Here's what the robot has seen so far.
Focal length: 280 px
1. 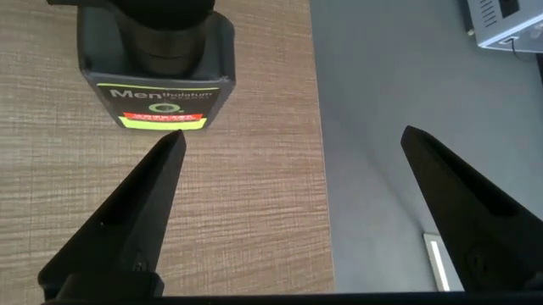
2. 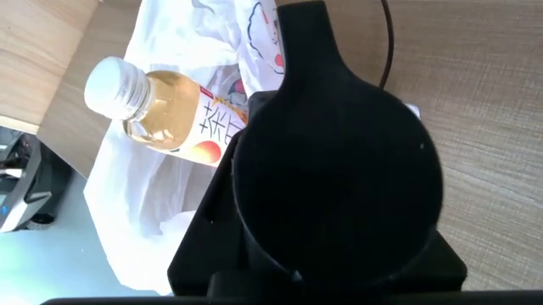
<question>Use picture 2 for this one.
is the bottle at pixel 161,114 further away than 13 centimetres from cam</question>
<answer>yes</answer>
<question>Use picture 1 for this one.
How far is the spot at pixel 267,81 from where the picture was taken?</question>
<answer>about 25.6 centimetres</answer>
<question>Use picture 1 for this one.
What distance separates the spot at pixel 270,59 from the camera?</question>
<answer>about 26.2 centimetres</answer>
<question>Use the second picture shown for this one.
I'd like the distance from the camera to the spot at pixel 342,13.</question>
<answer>about 32.7 centimetres</answer>
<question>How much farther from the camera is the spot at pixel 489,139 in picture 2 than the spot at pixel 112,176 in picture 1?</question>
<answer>3.1 centimetres</answer>
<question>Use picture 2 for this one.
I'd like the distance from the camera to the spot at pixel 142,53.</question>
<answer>about 31.7 centimetres</answer>
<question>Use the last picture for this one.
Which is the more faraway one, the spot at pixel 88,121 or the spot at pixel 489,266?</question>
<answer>the spot at pixel 88,121</answer>
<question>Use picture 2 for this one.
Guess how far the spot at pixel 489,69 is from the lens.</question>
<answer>about 24.3 centimetres</answer>
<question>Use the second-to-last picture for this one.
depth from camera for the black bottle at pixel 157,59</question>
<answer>about 11.7 centimetres</answer>
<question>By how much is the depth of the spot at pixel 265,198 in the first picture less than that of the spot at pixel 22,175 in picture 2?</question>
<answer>122.7 centimetres</answer>
